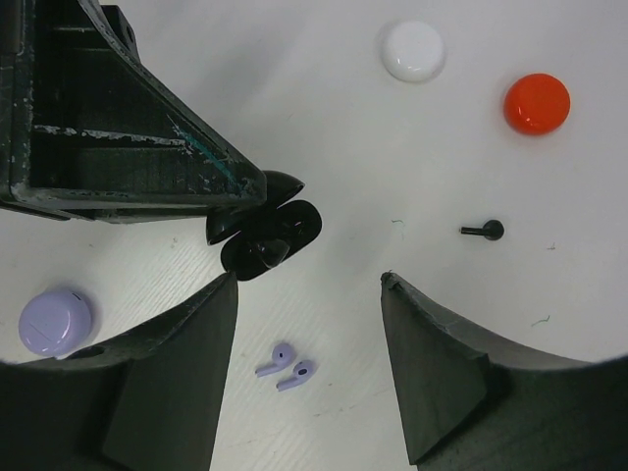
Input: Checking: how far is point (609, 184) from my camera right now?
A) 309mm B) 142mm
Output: A
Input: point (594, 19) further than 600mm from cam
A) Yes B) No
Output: B
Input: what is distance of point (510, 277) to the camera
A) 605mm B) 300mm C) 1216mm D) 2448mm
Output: B
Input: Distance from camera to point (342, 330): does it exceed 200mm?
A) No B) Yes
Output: B
